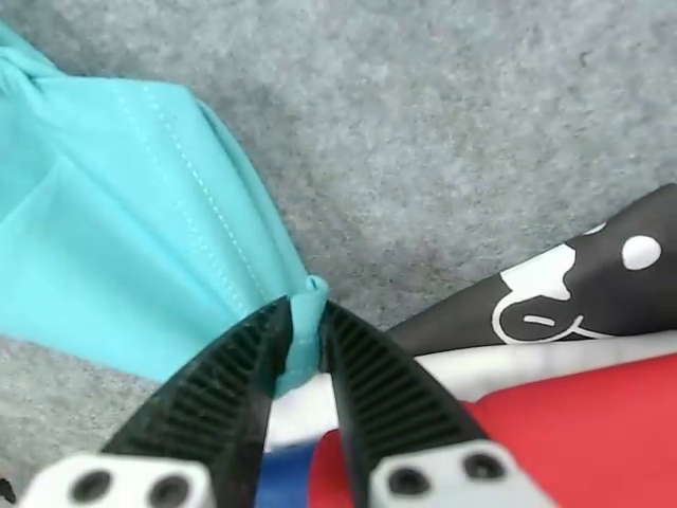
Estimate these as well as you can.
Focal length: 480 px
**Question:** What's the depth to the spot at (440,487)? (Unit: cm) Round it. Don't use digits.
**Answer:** seven centimetres

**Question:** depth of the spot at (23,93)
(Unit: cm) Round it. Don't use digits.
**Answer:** thirteen centimetres

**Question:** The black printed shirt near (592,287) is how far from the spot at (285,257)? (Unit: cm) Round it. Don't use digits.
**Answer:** nine centimetres

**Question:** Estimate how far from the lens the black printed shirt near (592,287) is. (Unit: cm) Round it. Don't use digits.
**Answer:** fourteen centimetres

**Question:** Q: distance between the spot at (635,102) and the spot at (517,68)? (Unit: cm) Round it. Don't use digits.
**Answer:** three centimetres

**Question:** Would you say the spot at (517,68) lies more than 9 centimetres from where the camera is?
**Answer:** yes

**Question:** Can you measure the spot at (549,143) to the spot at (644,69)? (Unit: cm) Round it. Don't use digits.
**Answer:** three centimetres

